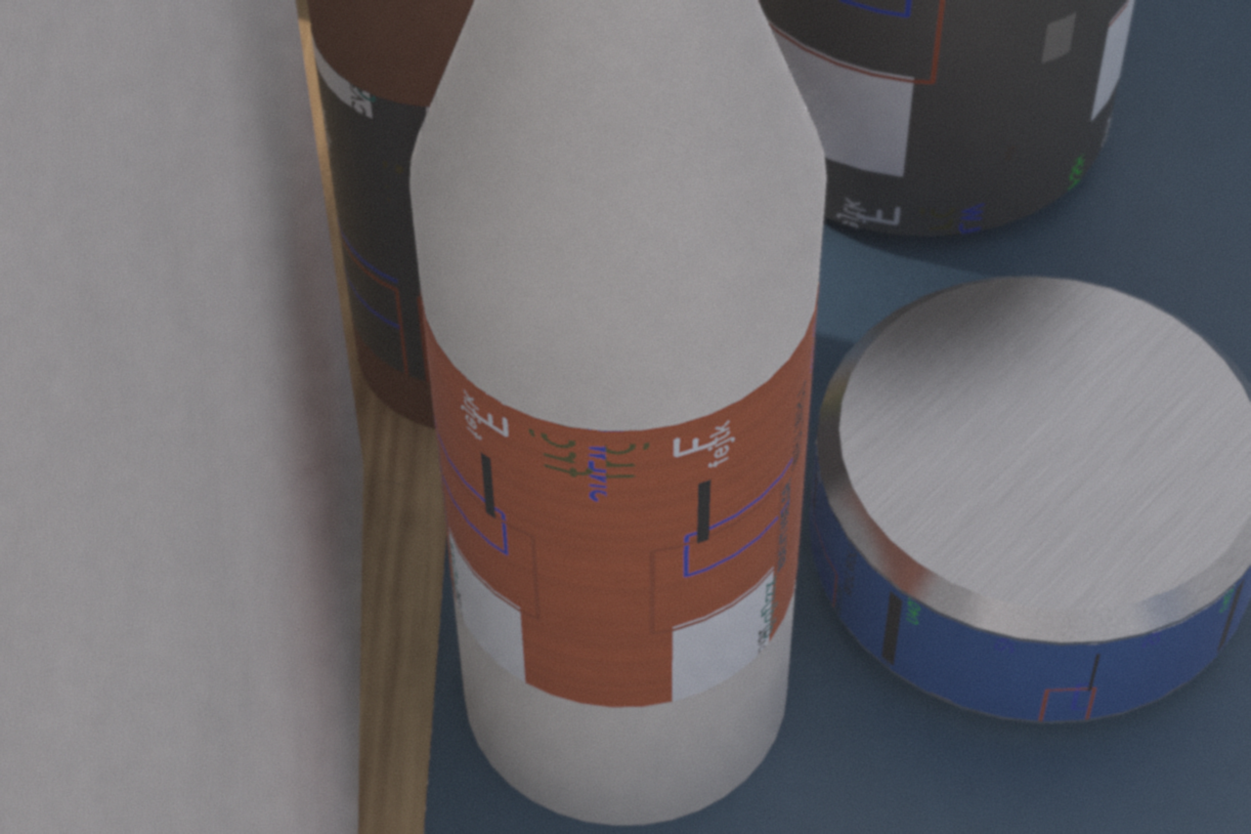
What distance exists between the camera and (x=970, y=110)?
1.674ft

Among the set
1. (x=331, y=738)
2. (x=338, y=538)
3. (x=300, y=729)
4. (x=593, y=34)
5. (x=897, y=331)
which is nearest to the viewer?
(x=593, y=34)

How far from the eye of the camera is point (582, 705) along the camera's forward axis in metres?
0.429

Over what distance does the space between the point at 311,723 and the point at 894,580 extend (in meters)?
0.118

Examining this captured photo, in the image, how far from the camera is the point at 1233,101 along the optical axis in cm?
57.1

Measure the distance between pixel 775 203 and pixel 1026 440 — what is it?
13.1 cm

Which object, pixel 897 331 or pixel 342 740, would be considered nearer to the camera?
pixel 342 740

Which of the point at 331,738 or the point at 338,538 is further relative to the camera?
the point at 338,538

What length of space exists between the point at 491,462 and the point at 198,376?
0.109 metres

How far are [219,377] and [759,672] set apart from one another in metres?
0.165

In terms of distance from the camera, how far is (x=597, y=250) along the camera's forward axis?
0.345m

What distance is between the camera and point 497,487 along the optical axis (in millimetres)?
391

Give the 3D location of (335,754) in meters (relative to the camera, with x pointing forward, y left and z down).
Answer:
(0.423, 0.048, 0.056)

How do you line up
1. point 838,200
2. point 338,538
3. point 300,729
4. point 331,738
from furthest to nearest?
point 838,200 > point 338,538 > point 331,738 > point 300,729

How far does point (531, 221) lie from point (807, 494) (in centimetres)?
17.2

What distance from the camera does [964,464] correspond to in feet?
1.526

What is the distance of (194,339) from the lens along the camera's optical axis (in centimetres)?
28.0

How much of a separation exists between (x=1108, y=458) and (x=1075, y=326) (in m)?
0.032

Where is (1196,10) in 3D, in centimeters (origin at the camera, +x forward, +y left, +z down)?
(58.9, -13.1, -9.4)

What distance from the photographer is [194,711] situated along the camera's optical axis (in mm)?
267

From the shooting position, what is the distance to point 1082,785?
46.4 cm

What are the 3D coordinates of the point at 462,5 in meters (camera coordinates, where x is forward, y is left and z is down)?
(0.427, 0.027, -0.069)

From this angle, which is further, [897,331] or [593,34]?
[897,331]
